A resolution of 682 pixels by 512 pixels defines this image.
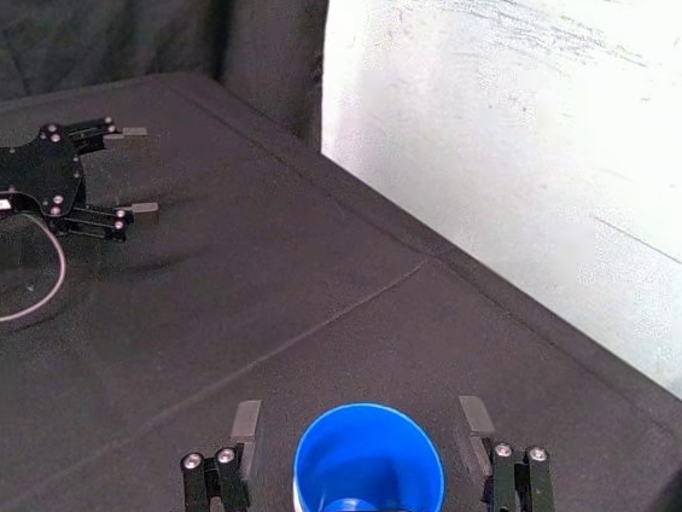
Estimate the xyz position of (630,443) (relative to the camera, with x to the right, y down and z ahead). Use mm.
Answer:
(203, 132, 332)

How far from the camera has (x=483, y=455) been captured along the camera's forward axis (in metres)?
0.155

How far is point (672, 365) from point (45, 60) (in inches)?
37.53

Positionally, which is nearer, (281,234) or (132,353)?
(132,353)

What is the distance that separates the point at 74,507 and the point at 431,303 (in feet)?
0.993

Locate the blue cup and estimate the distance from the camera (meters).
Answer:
[368,464], 0.272 meters

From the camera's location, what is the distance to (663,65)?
52.1 centimetres

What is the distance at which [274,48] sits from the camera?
82.0 cm

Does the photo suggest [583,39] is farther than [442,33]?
No

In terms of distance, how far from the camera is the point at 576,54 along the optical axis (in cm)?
58.6

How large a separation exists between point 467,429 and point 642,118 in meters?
0.537

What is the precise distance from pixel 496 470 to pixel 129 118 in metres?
0.660

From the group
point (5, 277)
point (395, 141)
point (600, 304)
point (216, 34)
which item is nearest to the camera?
point (5, 277)

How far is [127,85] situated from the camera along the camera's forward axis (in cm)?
73.8

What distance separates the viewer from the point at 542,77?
24.81 inches

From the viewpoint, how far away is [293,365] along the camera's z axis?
36.2 centimetres

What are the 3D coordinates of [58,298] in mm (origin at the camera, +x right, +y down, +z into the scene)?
(-239, 36, 393)

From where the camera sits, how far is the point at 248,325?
1.278 ft
